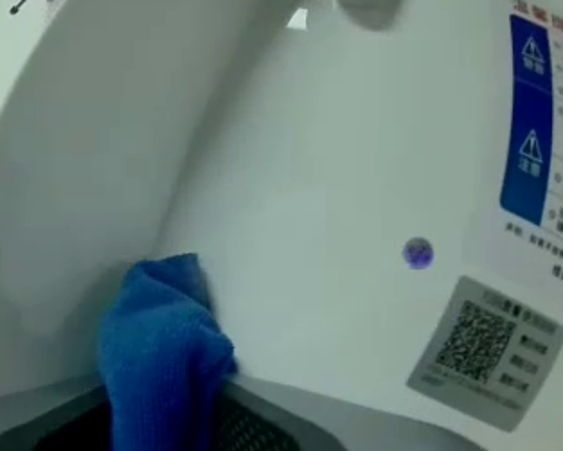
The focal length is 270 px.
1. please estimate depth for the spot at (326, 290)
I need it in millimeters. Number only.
96
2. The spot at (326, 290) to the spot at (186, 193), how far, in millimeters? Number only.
65
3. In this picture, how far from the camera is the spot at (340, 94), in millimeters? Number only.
98
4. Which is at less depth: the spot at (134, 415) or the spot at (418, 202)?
spot at (134, 415)
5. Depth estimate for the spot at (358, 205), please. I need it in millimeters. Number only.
95
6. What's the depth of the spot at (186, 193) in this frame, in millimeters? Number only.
106
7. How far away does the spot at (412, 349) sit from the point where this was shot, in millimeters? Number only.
89
